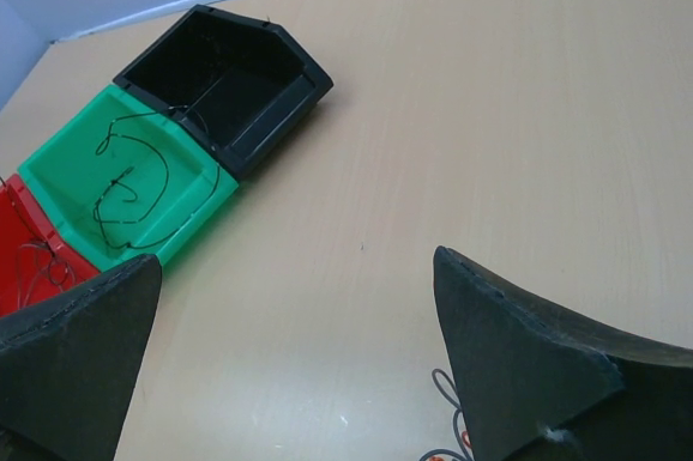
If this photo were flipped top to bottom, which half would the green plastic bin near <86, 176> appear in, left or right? Left
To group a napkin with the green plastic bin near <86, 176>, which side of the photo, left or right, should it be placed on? Left
